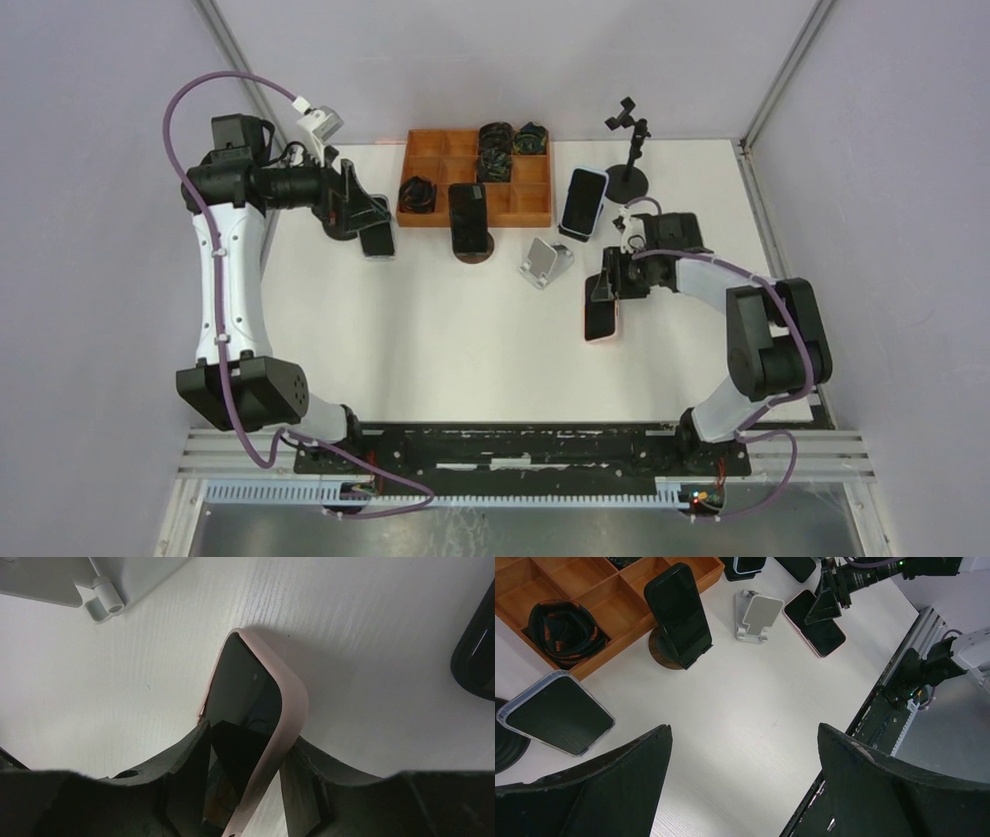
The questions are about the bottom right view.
Tell me how far the end effector's fingertips are from the wooden tray near (612, 592).
A) 23 centimeters
B) 42 centimeters
-> B)
left/right distance from the fingertips to the black phone near (679, 612)
A) right by 9 centimeters
B) left by 9 centimeters
-> B)
Does the TCP fall short of the black phone near (679, 612) after 12 centimeters along its heading?
A) Yes
B) No
-> A)
